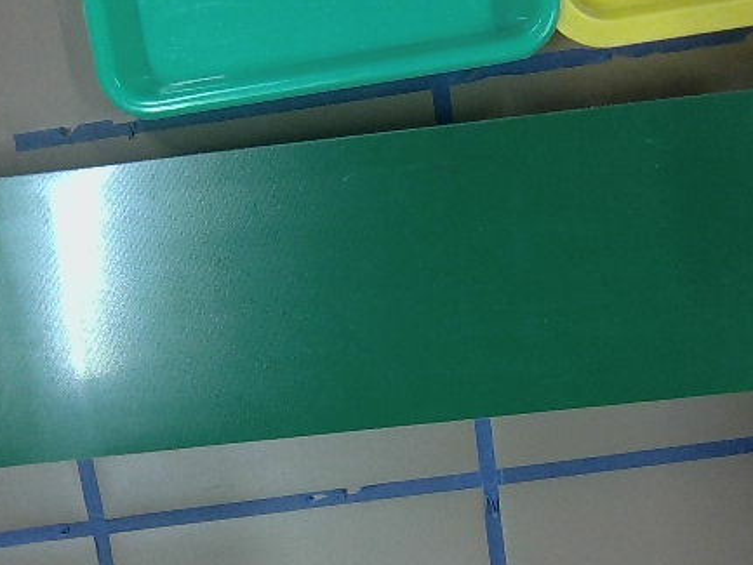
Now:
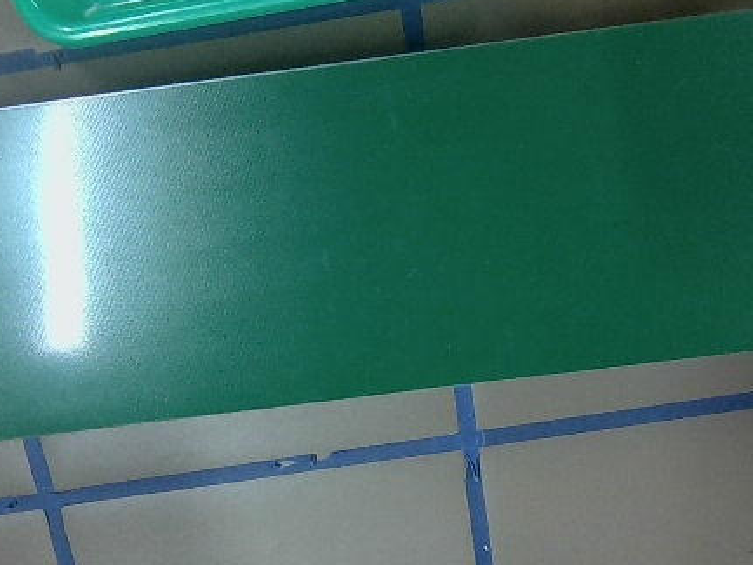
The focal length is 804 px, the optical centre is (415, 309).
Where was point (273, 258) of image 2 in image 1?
[318, 301]
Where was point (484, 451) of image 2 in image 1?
[502, 488]
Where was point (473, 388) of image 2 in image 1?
[494, 426]
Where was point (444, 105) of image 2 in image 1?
[470, 169]
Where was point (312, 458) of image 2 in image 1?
[342, 492]
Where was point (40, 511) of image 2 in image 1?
[90, 538]
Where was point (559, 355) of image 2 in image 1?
[571, 392]
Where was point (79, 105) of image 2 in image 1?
[155, 166]
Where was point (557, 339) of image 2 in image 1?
[569, 378]
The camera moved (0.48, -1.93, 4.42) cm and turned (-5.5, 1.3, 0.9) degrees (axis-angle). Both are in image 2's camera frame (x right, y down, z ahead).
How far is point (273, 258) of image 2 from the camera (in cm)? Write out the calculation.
In image 1: (318, 301)
Lens distortion: small
Without the rotation = (318, 301) rotated by (5.5, -1.3, -0.9) degrees = (298, 225)
Parallax in y = 225 − 258 = -33 px
Pixels from centre = 225 − 309 = -84 px
Depth = (focal length × move down − pixels from centre × move ahead) ÷ parallax = (804 × (-1.93) − (-84) × 4.42) ÷ (-33) = (-1551.72 − (-371.28)) ÷ (-33) = -1180.44 ÷ (-33) = 35.8 cm
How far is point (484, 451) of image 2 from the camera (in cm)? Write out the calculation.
In image 1: (502, 488)
Lens distortion: small
Without the rotation = (502, 488) rotated by (5.5, -1.3, -0.9) degrees = (484, 407)
Parallax in y = 407 − 451 = -44 px
Pixels from centre = 407 − 309 = 98 px
Depth = (focal length × move down − pixels from centre × move ahead) ÷ parallax = (804 × (-1.93) − 98 × 4.42) ÷ (-44) = (-1551.72 − 433.16) ÷ (-44) = -1984.88 ÷ (-44) = 45.1 cm
